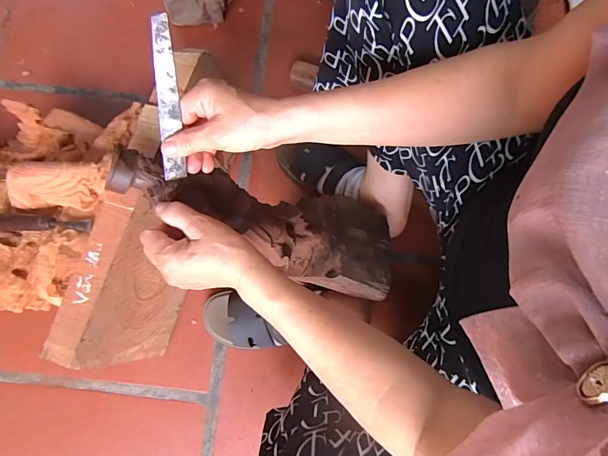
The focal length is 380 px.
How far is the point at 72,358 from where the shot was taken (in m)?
0.395

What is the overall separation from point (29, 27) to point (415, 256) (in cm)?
85.3

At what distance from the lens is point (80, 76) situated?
745mm

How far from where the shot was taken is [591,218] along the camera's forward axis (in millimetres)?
148

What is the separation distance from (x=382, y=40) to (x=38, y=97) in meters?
0.652

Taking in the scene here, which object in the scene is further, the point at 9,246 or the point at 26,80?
the point at 26,80

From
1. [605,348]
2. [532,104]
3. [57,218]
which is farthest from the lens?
[57,218]

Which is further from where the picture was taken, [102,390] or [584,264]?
[102,390]

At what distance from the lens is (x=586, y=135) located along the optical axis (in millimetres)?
159

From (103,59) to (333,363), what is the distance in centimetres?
76.1

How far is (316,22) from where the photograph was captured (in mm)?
721

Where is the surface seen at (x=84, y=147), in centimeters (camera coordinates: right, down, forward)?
(-33.9, -12.4, 58.0)

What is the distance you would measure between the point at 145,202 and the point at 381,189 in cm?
31.5

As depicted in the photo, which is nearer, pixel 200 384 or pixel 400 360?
pixel 400 360

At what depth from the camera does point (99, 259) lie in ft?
1.371

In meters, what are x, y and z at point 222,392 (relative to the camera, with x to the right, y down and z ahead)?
(-0.131, 0.266, 0.605)

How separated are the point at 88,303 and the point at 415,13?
0.441m

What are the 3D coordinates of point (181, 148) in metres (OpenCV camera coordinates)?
(-0.110, -0.072, 0.340)

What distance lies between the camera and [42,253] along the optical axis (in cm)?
50.2

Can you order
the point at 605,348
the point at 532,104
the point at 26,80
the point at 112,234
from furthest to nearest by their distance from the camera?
the point at 26,80
the point at 112,234
the point at 532,104
the point at 605,348

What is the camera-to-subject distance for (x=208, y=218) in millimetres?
360

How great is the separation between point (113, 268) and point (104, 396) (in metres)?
0.308

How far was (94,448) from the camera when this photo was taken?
59.2 centimetres
